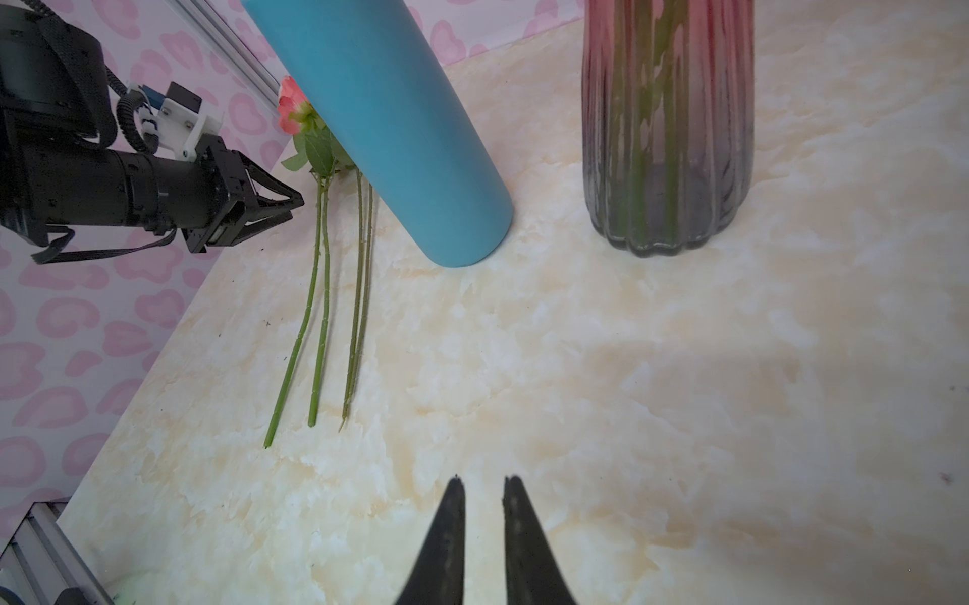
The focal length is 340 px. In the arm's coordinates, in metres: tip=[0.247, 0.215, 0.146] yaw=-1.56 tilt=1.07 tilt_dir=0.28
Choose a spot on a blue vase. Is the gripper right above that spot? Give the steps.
Blue vase: pixel (355, 53)
Where the gripper would land: (579, 510)
Offset right in the picture ~ -0.052 m
Offset up in the picture ~ 0.196 m
Picture right, in the arm's axes = (cos(yaw), sin(yaw)) = (cos(-1.56), sin(-1.56)) = (0.011, -1.000)
Picture up, in the arm's axes = (-sin(yaw), cos(yaw)) = (1.000, 0.011)
Move = offset right * picture right + offset up * picture up = -0.052 * (0.011, -1.000) + 0.196 * (1.000, 0.011) = (0.195, 0.054) m
New position = tip + move = (0.247, 0.215) + (0.195, 0.054) = (0.442, 0.269) m
Distance to move = sqrt(0.195**2 + 0.054**2) = 0.202 m
Lined up (within 0.02 m)? 0.202 >= 0.02, so no
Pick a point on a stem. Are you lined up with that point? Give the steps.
Stem: pixel (290, 368)
Where the gripper would land: (579, 510)
Offset right in the picture ~ -0.284 m
Offset up in the picture ~ 0.127 m
Picture right, in the arm's axes = (cos(yaw), sin(yaw)) = (cos(-1.56), sin(-1.56)) = (0.011, -1.000)
Picture up, in the arm's axes = (-sin(yaw), cos(yaw)) = (1.000, 0.011)
Move = offset right * picture right + offset up * picture up = -0.284 * (0.011, -1.000) + 0.127 * (1.000, 0.011) = (0.124, 0.285) m
New position = tip + move = (0.247, 0.215) + (0.124, 0.285) = (0.371, 0.500) m
Distance to move = sqrt(0.124**2 + 0.285**2) = 0.311 m
Lined up (within 0.02 m)? 0.311 >= 0.02, so no
